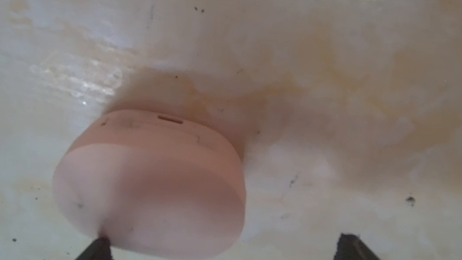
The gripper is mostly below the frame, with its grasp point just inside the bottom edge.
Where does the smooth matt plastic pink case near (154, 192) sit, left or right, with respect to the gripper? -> Left
